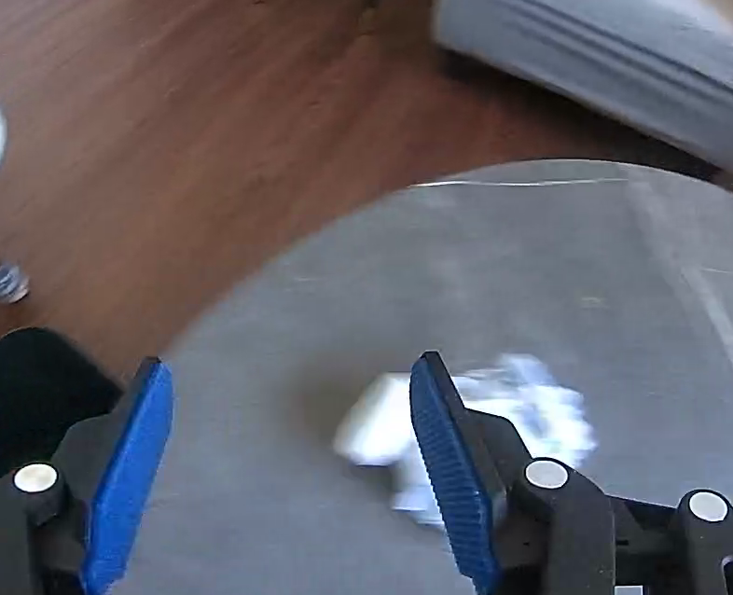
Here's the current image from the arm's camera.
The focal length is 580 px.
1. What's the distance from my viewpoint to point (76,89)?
1031 millimeters
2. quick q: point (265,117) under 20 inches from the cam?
no
